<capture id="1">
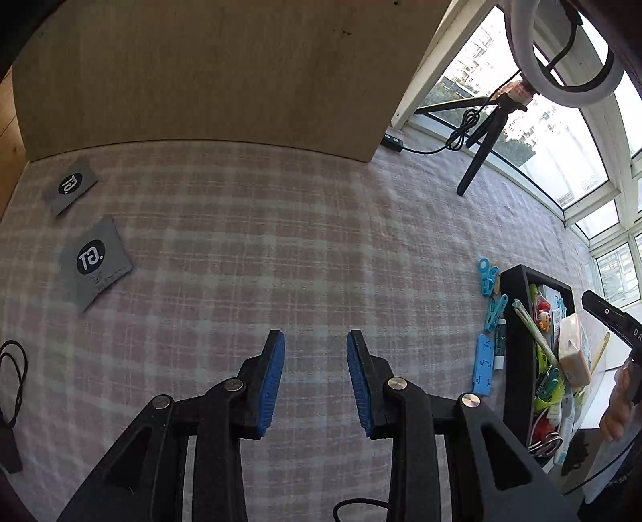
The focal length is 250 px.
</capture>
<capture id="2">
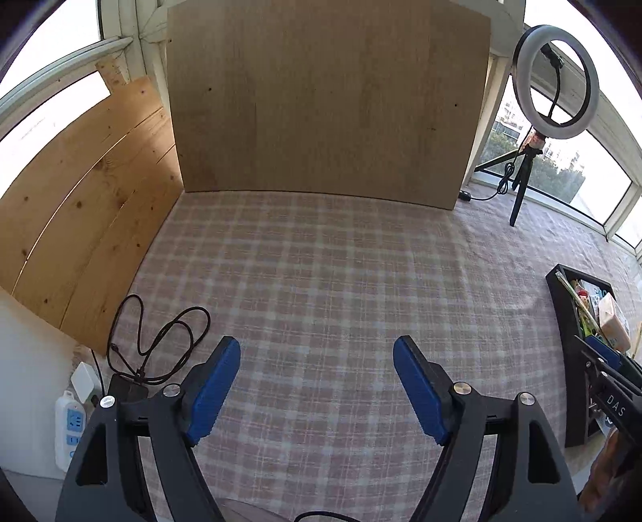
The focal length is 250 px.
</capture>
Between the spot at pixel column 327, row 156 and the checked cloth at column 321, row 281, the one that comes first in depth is the checked cloth at column 321, row 281.
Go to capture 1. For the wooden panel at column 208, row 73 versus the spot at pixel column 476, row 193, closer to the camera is the wooden panel at column 208, row 73.
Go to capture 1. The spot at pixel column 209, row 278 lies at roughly 0.19 metres from the camera.
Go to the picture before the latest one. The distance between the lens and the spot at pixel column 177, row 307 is 0.17 metres.
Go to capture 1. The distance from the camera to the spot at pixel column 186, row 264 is 0.19 metres.
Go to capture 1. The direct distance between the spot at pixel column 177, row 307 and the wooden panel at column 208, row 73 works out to 0.22 metres.
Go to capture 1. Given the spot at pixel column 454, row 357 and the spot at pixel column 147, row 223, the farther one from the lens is the spot at pixel column 454, row 357.
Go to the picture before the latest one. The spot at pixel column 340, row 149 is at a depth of 0.27 metres.
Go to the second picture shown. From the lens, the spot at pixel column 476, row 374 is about 0.25 metres away.
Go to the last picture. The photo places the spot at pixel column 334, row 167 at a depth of 0.39 metres.
